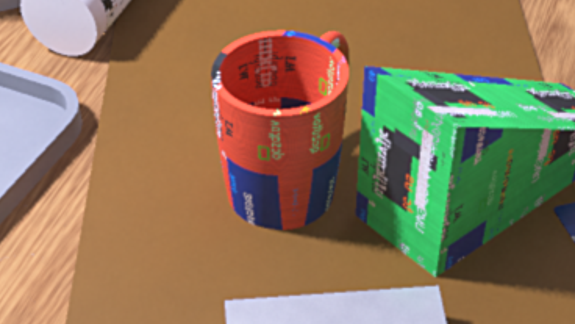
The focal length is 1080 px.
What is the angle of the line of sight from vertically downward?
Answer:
47°
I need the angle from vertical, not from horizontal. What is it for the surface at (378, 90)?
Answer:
0°
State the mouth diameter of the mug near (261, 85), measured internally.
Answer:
6.5cm
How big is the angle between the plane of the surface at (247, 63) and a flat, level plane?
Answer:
89°
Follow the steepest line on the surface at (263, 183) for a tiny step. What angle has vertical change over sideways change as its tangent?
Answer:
86°
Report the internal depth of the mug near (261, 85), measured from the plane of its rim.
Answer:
8.7cm
